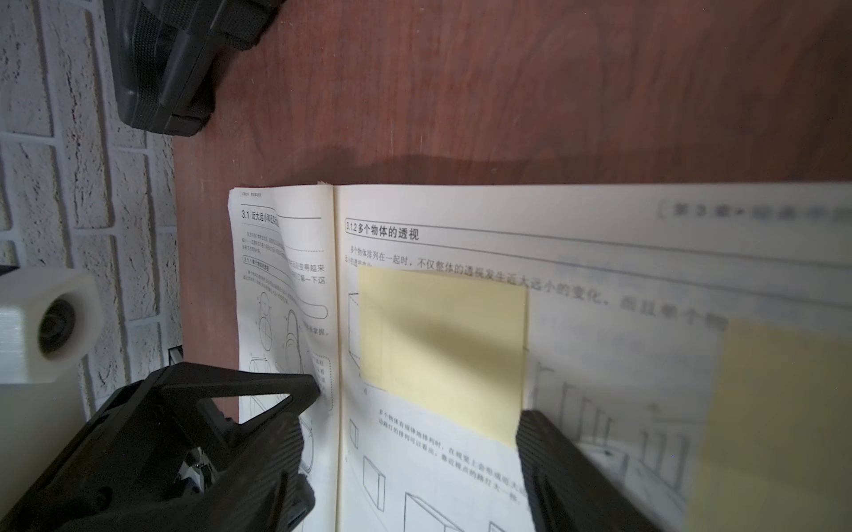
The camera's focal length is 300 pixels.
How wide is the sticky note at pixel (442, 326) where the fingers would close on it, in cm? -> 5.6 centimeters
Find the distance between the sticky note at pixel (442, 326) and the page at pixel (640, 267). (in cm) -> 6.7 centimeters
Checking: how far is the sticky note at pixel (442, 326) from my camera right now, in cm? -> 11.9 centimeters
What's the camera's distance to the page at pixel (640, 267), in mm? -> 77 millimeters
